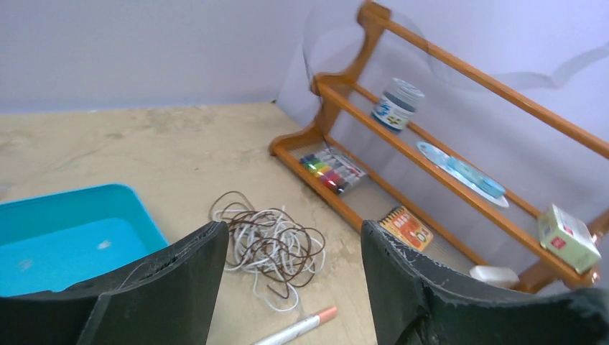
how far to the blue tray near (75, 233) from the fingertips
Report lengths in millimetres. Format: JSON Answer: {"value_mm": 303}
